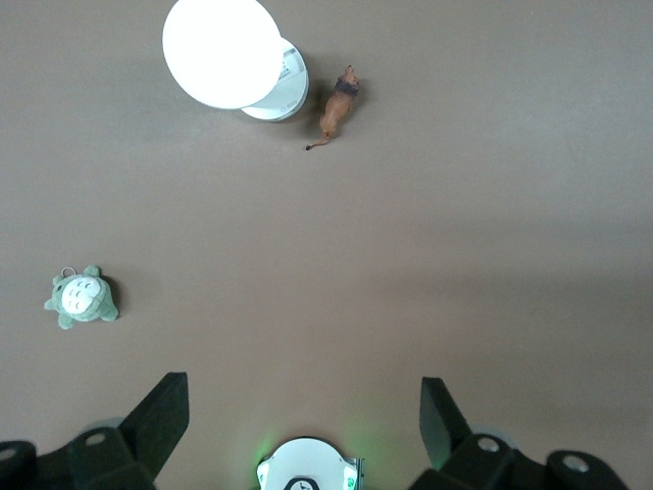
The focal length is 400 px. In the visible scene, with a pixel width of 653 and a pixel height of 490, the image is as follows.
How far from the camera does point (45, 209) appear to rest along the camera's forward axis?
658 mm

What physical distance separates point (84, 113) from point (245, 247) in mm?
330

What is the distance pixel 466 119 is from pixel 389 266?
26.2 centimetres

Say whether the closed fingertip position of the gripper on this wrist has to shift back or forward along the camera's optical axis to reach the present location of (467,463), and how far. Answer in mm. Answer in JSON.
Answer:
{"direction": "back", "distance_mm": 68}

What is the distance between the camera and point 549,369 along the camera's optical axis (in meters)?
0.697

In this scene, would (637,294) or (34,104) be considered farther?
(637,294)

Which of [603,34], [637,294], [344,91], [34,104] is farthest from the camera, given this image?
[637,294]

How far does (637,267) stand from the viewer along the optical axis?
65.4 centimetres

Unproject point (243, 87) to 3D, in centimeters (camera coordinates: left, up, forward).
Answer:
(8.8, 16.5, 40.0)

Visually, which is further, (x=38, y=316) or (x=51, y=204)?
(x=38, y=316)

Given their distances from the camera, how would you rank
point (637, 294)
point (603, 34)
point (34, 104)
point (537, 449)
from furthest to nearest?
point (537, 449) > point (637, 294) > point (34, 104) > point (603, 34)

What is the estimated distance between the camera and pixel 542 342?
687mm

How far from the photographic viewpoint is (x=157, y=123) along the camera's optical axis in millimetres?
624

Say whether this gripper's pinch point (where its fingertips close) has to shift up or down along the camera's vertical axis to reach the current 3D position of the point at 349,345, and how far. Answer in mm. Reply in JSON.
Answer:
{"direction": "down", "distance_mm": 107}

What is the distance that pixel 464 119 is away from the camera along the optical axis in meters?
0.611

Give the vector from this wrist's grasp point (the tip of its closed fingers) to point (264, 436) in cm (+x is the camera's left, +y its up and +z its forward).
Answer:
(11.2, -29.0, 57.7)

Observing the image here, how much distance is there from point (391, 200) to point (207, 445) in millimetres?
572

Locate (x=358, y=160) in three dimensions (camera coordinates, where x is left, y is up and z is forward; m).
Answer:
(-0.046, 0.141, 0.629)

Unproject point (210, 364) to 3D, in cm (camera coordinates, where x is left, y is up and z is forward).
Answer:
(21.5, -20.9, 71.2)

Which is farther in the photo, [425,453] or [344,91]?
[425,453]

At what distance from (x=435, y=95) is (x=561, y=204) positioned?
271mm

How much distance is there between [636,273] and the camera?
65.6cm

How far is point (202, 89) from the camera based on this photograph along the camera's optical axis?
0.391 m

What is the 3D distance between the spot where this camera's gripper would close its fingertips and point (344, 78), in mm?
478

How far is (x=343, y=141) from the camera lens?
0.623m

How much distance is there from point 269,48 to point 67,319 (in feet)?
1.798

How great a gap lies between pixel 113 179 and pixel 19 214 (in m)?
0.178
